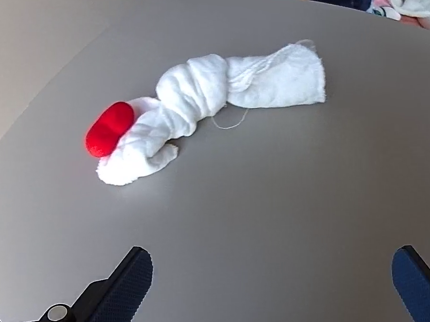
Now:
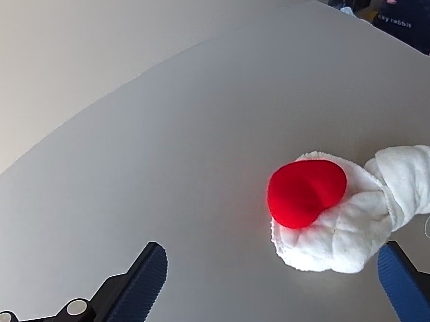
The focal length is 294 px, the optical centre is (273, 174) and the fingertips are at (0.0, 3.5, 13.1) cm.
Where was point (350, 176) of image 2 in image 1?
[135, 106]
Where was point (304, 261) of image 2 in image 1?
[114, 176]
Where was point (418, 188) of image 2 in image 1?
[185, 91]
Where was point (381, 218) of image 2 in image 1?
[158, 125]
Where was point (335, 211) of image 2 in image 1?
[127, 133]
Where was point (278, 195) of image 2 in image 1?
[89, 138]
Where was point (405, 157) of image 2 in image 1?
[168, 74]
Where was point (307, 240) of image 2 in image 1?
[110, 159]
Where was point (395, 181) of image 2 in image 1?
[164, 94]
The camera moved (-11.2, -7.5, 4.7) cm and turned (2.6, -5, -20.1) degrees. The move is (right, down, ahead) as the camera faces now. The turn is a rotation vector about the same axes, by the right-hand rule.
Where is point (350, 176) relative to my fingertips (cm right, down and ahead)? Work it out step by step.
Match in image 1: (135, 106)
Lens distortion: too large to triangulate
Depth ≈ 17.7 cm
Right of the camera ≈ 4.8 cm
Down from the camera ≈ 0.1 cm
Offset = (right, down, depth) - fingertips = (4.8, 0.1, 17.7) - (0.0, 3.5, 13.1) = (4.8, -3.4, 4.6) cm
If I closed now, would that point be between the fingertips? no
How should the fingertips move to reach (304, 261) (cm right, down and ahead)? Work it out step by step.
Match in image 1: (114, 176)
Lens distortion: too large to triangulate
Depth ≈ 15.7 cm
Right of the camera ≈ 1.7 cm
Down from the camera ≈ 4.8 cm
Offset = (right, down, depth) - fingertips = (1.7, 4.8, 15.7) - (0.0, 3.5, 13.1) = (1.7, 1.3, 2.6) cm
If I closed now, would that point be between the fingertips? no
